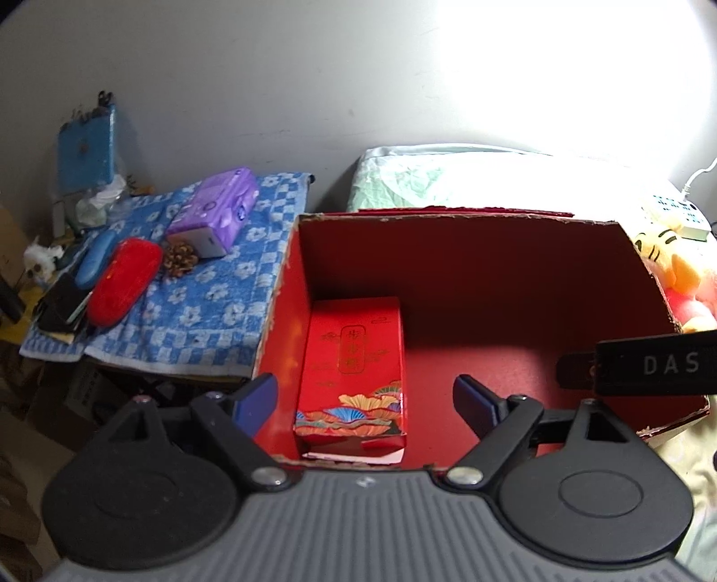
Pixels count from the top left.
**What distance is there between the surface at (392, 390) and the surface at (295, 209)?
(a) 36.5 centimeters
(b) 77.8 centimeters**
a

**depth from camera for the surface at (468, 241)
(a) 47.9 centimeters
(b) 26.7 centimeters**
b

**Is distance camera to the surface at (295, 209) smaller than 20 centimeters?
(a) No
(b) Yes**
a

